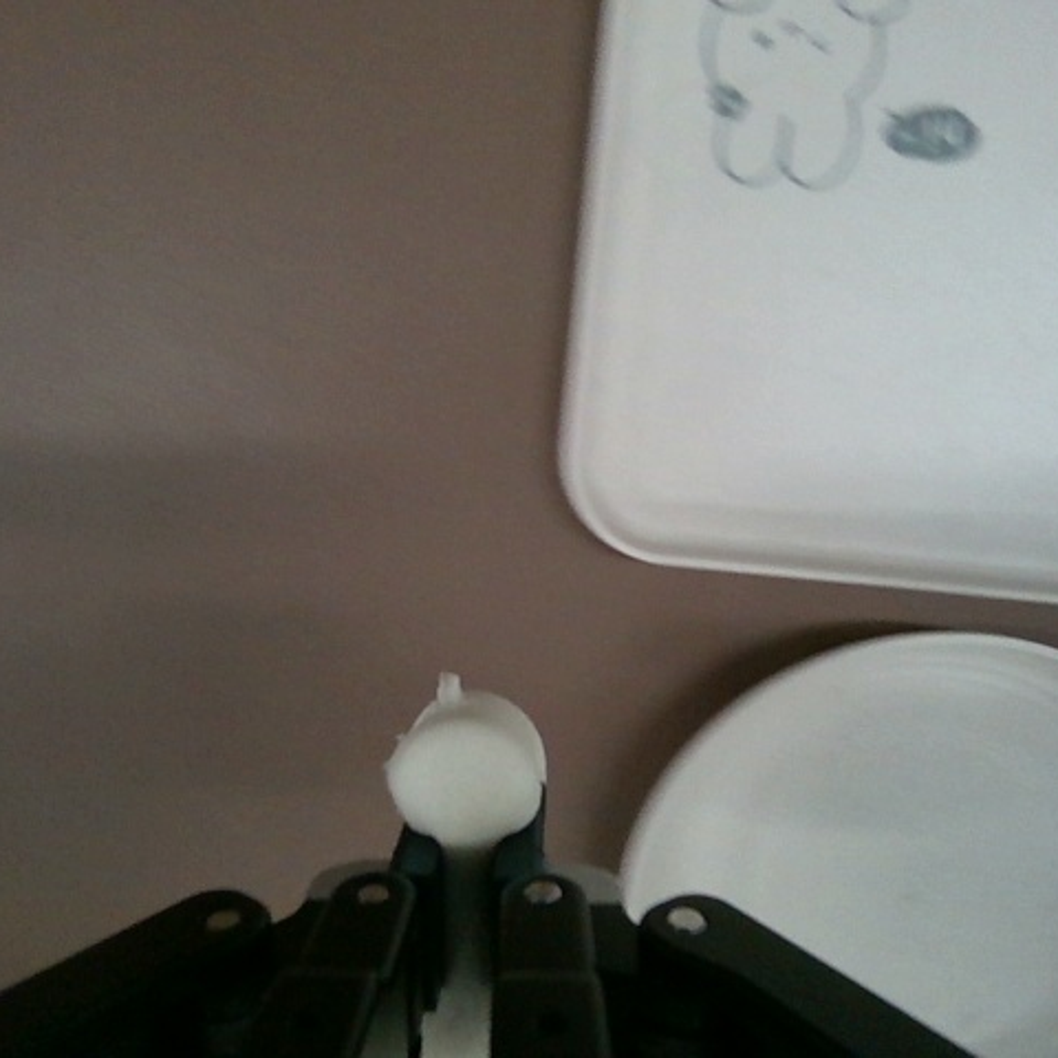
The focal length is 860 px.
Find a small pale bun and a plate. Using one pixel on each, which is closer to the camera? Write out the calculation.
Small pale bun: pixel (463, 761), depth ≈ 13.1 cm
Plate: pixel (922, 847), depth ≈ 28.4 cm
Compare the depths: 13.1 < 28.4
Answer: small pale bun
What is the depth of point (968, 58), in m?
0.251
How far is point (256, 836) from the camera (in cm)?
30.1
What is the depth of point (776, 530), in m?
0.272
